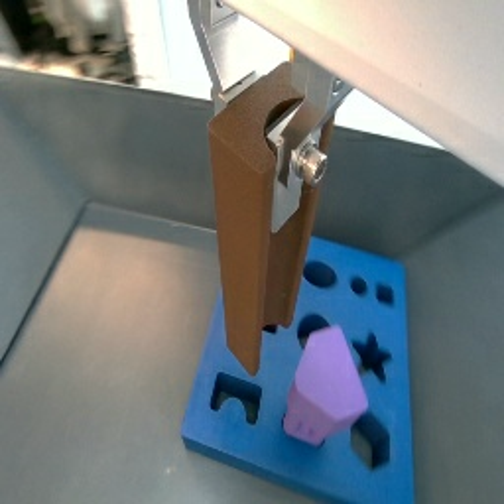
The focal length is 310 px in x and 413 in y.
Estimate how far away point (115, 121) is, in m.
0.42
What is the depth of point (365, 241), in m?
0.46
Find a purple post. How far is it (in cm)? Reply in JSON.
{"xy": [325, 394], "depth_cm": 22.9}
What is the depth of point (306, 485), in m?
0.29
